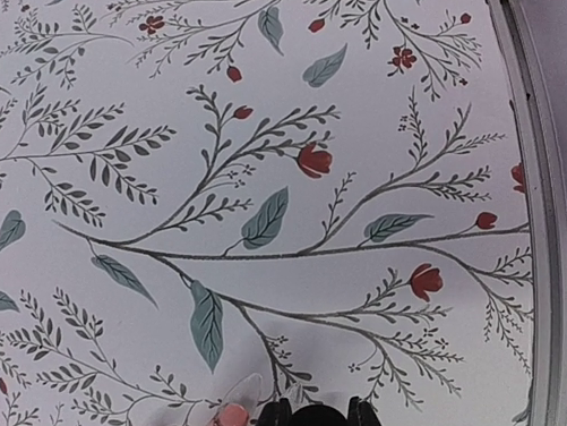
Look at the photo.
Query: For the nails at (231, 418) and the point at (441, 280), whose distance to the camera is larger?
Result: The point at (441, 280)
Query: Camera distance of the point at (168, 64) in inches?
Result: About 7.5 inches
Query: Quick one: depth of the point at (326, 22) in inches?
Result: About 7.5 inches
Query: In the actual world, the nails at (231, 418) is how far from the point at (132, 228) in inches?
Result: About 3.8 inches
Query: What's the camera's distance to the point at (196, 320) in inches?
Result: About 6.5 inches
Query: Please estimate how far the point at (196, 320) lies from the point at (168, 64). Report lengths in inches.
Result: About 5.2 inches
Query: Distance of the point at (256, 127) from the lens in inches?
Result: About 7.1 inches
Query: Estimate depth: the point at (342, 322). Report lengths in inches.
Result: About 6.3 inches
